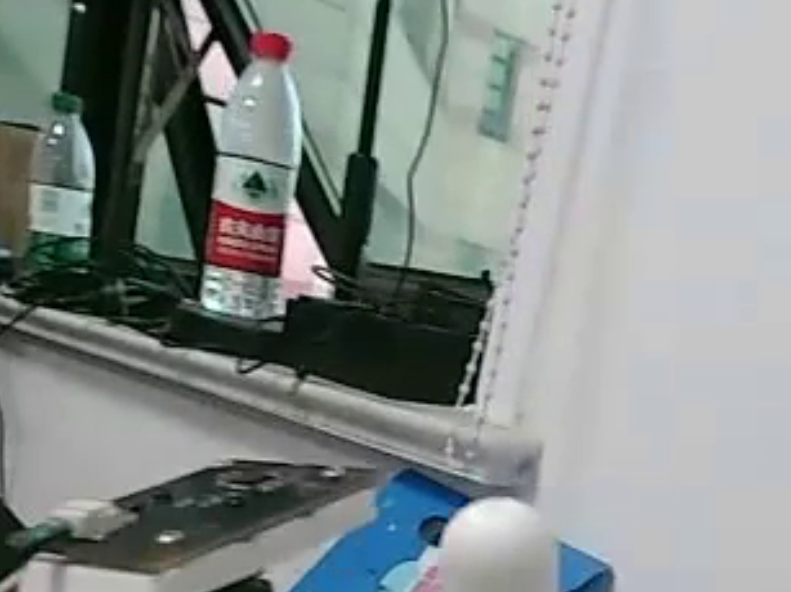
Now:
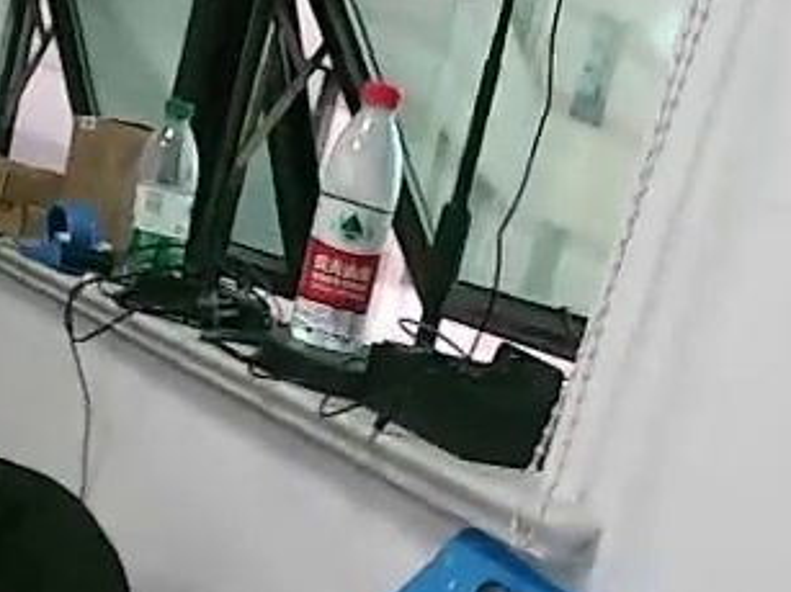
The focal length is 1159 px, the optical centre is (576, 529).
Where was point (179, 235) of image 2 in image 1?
[79, 233]
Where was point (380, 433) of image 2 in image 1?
[302, 383]
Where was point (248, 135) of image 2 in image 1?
[143, 129]
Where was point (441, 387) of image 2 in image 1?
[362, 327]
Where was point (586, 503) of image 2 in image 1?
[522, 424]
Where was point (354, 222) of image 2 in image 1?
[256, 180]
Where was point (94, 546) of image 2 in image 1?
[9, 535]
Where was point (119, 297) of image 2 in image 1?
[20, 295]
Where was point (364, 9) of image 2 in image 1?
out of view
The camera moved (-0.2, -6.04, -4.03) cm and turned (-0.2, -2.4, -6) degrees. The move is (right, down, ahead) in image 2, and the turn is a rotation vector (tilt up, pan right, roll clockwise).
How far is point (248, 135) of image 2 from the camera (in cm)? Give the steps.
Match in image 1: (143, 129)
Lens distortion: small
Without the rotation = (143, 129) rotated by (0.2, 2.4, 6) degrees = (240, 90)
Disparity in y = 90 - 135 = -45 px
Pixels from centre = 90 - 529 = -439 px
Depth = (focal length × move down - pixels from centre × move ahead) / disparity = (1159 × (-6.04) - (-439) × (-4.03)) / (-45) = (-7000.36 - 1769.17) / (-45) = -8769.53 / (-45) = 194.9 cm
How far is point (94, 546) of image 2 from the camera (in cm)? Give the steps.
Match in image 1: (9, 535)
Lens distortion: small
Without the rotation = (9, 535) rotated by (0.2, 2.4, 6) degrees = (70, 475)
Disparity in y = 475 - 546 = -71 px
Pixels from centre = 475 - 529 = -54 px
Depth = (focal length × move down - pixels from centre × move ahead) / disparity = (1159 × (-6.04) - (-54) × (-4.03)) / (-71) = (-7000.36 - 217.62) / (-71) = -7217.98 / (-71) = 101.7 cm
